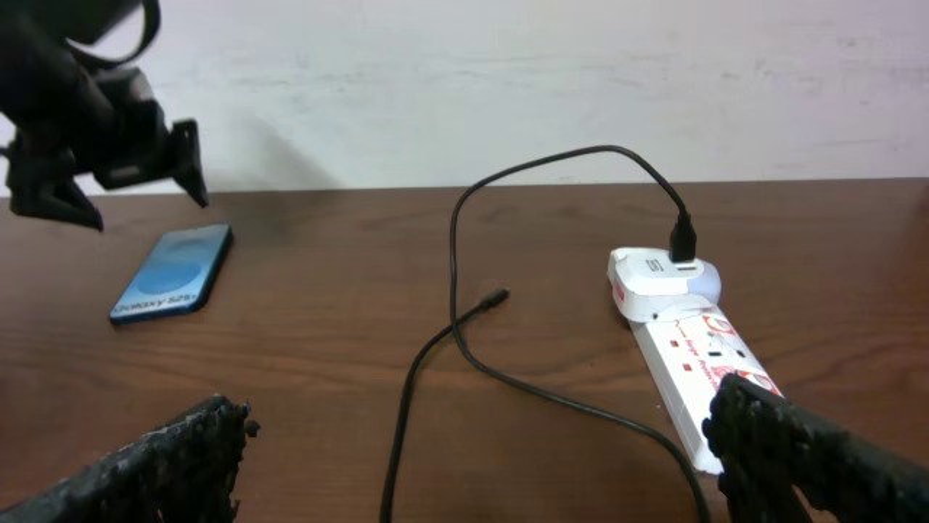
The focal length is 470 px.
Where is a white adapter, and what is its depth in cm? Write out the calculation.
Pixel: (665, 292)
Edges: (649, 369), (733, 329)
Apparent size = sqrt((733 - 649)**2 + (369 - 329)**2) = 93 px
Real size ~ 6.5 cm
Distance from the camera = focal length * real size / apparent size = 470 * 6.5 / 93 = 32.8 cm
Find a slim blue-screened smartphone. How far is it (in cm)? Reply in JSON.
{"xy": [169, 288], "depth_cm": 41.8}
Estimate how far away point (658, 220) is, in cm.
50.9
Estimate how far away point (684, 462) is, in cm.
26.5
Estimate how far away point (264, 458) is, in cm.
28.2
